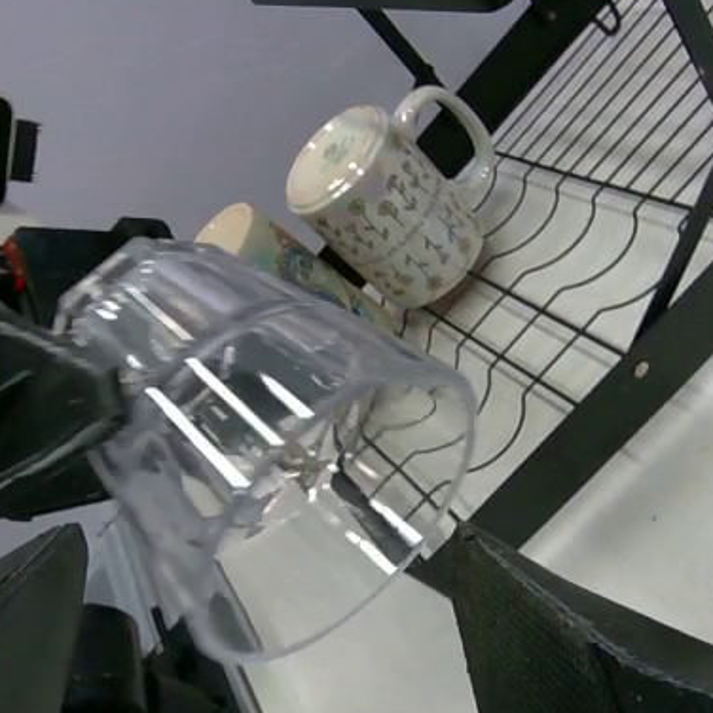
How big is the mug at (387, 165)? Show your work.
Real size ≈ 13.2 cm
Opposite edges: (335, 117), (480, 251)
Size in the image = √((480 - 335)² + (251 - 117)²) = 197 px
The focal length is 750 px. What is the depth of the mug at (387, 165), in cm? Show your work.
Depth = focal length · real size / size in the image = 750 · 13.2 / 197 = 50.3 cm
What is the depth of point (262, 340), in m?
0.16
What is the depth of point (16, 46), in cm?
52.2
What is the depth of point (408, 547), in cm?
18.0
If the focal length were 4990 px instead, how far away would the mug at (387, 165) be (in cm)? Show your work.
Depth = focal length · real size / size in the image = 4990 · 13.2 / 197 = 334.4 cm
